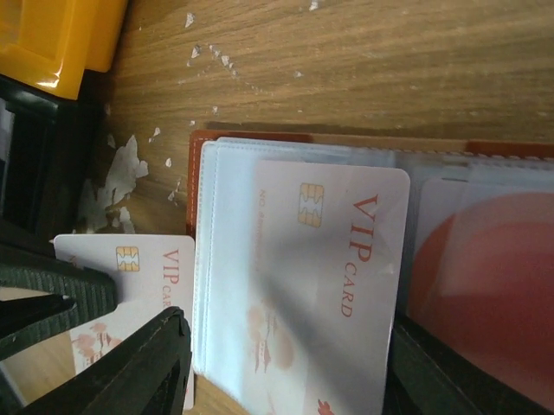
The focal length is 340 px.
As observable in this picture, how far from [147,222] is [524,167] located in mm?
159

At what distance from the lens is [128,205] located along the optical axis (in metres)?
0.19

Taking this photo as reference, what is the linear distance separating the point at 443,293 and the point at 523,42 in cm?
5.9

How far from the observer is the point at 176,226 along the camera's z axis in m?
0.16

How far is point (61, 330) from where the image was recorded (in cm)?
13.4

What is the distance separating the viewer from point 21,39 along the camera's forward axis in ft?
0.48

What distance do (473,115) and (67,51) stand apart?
0.16 metres

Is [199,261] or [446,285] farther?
[199,261]

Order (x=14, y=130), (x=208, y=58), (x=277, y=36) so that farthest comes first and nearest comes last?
1. (x=14, y=130)
2. (x=208, y=58)
3. (x=277, y=36)

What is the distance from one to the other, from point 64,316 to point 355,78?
138 mm

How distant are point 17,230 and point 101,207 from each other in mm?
71

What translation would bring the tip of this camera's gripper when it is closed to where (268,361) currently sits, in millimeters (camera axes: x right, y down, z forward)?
(-4, 15, 11)

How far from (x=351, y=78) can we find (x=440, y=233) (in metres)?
0.05

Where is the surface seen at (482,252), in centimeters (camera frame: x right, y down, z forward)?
(4.5, 1.0, 7.4)

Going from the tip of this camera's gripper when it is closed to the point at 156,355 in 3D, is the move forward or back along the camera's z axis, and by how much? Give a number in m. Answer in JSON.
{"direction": "back", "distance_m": 0.020}

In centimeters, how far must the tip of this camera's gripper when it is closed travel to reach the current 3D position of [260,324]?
1.5

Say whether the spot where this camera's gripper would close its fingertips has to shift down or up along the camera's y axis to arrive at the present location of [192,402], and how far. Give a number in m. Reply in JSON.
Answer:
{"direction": "down", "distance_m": 0.057}

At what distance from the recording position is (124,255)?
13.8cm

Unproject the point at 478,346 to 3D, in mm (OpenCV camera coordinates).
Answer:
(45, 31, 75)

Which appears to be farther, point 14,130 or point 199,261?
point 14,130

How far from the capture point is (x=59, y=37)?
0.475ft

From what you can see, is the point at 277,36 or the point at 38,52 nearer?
the point at 277,36

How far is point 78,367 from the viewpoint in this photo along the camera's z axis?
15.1cm

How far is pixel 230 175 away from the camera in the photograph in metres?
0.12

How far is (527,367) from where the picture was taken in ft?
0.23

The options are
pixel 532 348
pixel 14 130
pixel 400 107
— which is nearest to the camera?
pixel 532 348

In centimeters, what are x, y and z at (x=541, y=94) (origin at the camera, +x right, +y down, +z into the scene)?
(5.7, -2.5, 7.3)
